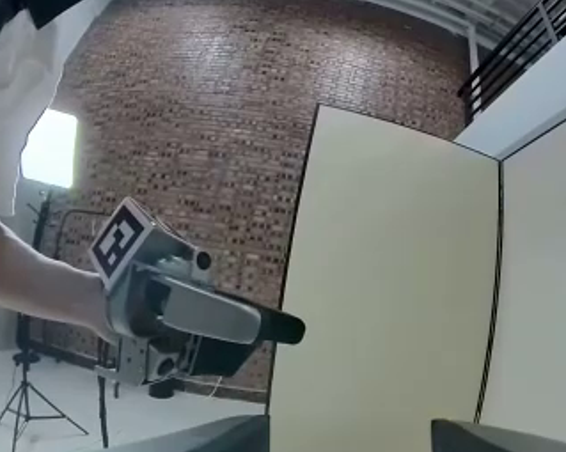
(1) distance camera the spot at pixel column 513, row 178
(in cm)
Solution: 88.4 centimeters
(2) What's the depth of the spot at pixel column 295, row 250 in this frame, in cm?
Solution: 92.1 centimeters
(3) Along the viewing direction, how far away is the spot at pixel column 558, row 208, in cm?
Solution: 62.0 centimeters
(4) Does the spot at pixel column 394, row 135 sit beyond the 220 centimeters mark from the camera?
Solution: nope
